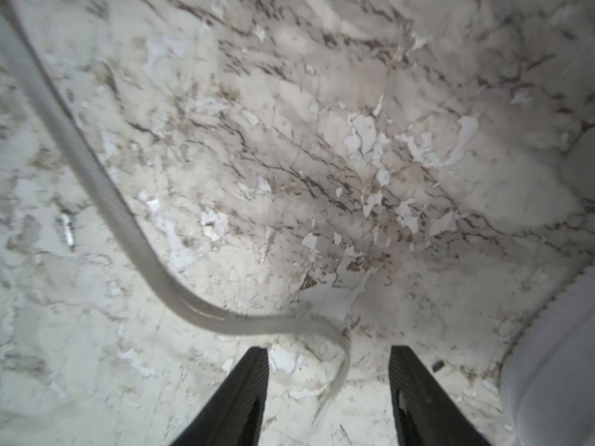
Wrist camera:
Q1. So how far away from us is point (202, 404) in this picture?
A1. 129 mm

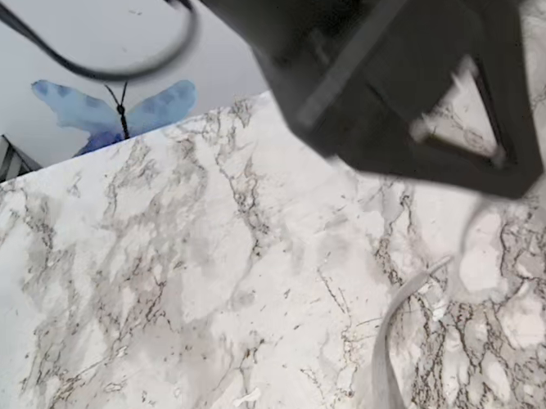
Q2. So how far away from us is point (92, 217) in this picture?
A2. 451 mm

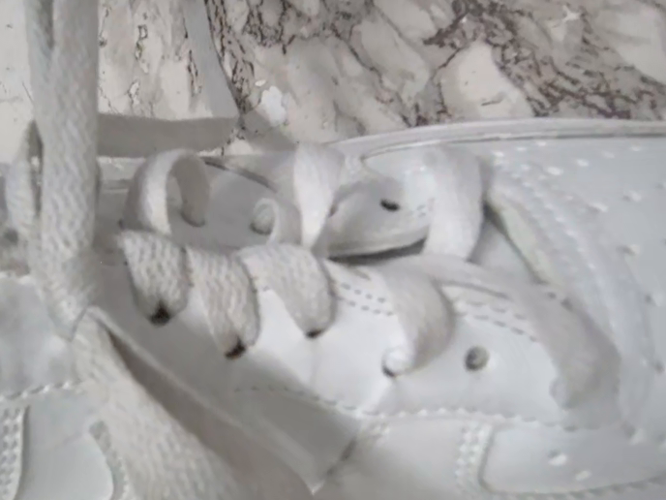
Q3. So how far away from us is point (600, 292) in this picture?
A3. 132 mm

